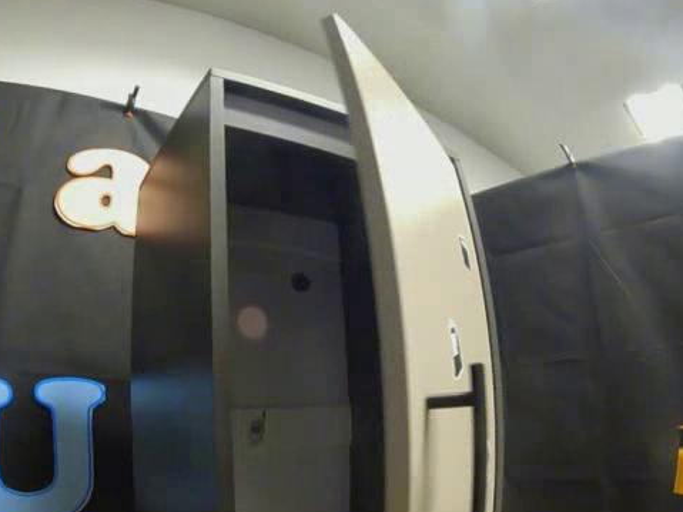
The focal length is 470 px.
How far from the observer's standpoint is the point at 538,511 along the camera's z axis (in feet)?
3.853

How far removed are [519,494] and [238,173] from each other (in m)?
1.381

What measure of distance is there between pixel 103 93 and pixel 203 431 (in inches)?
41.81

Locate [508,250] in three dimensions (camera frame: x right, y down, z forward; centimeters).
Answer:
(60.5, -4.6, 158.3)

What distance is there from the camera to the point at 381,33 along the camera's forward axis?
188.3cm

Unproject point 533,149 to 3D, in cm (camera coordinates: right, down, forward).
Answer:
(125.4, -81.6, 270.0)

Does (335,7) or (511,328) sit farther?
(335,7)

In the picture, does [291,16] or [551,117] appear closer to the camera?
[291,16]

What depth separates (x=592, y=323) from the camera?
1326 mm

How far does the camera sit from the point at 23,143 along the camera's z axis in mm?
751

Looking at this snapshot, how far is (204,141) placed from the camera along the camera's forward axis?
0.425 m

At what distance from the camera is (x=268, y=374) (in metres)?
0.672

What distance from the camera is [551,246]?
1.496 meters

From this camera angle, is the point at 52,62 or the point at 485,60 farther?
the point at 485,60

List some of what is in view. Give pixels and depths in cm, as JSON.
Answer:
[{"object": "tall cabinet", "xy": [178, 395], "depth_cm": 38.1}]

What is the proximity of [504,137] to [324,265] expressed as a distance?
226.7 cm

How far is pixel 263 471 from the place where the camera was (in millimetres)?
605

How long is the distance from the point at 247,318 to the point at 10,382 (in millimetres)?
412
